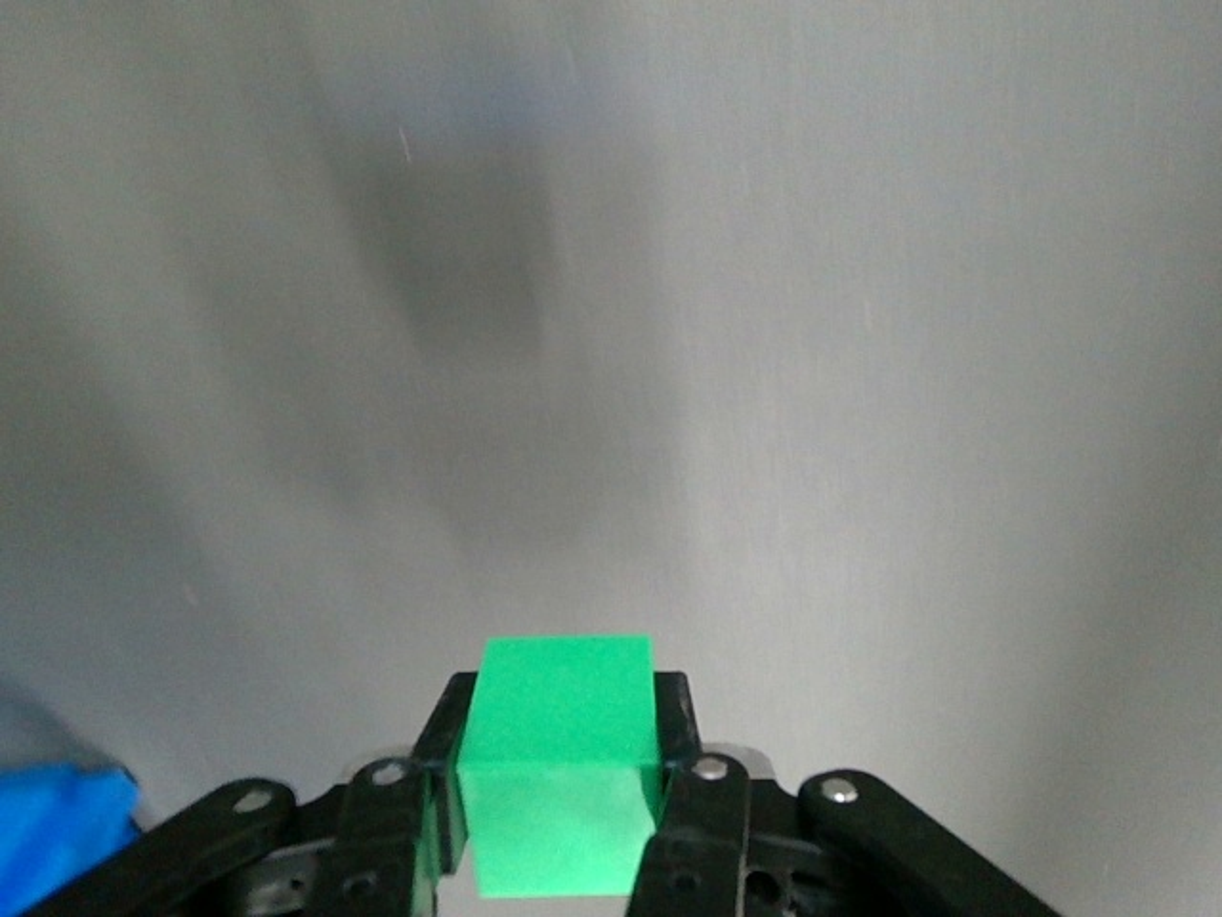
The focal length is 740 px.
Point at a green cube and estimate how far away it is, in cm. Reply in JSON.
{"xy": [558, 759], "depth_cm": 12.6}
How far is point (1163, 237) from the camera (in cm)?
20.5
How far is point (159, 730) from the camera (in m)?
0.31
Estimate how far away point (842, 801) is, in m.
0.11
